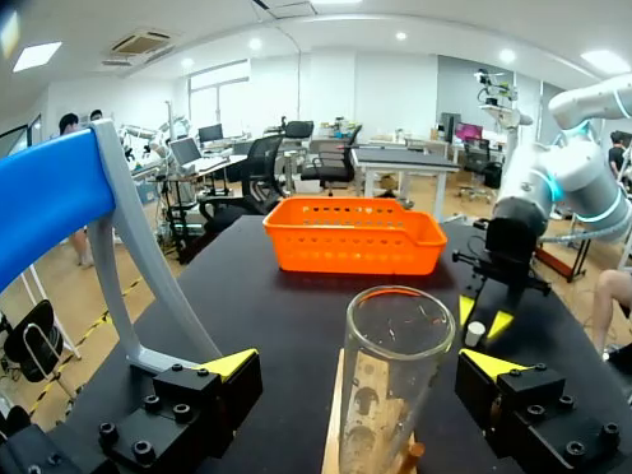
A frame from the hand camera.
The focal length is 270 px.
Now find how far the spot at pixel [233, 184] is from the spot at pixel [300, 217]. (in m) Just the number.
4.168

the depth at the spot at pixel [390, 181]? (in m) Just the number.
3.467

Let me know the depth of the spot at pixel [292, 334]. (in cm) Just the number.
32.7

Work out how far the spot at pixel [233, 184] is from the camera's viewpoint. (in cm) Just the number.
439.1

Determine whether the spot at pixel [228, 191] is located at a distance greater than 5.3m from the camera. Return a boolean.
false

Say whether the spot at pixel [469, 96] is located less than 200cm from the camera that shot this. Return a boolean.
false

